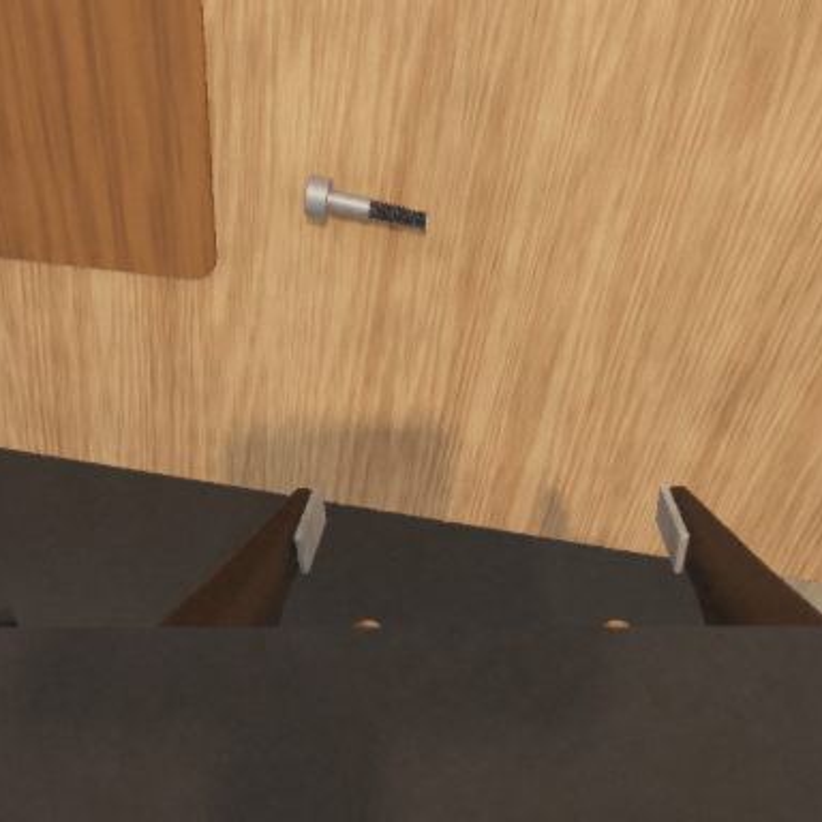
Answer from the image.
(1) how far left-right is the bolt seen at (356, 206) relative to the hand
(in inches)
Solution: left by 1.9 inches
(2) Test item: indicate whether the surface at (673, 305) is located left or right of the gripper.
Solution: right
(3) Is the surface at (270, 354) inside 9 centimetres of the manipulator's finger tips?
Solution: no
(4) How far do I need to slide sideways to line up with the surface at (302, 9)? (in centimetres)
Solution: left by 6.3 centimetres
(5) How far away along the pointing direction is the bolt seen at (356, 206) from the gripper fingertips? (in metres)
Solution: 0.122 metres
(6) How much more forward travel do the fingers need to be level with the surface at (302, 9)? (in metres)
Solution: 0.133 metres
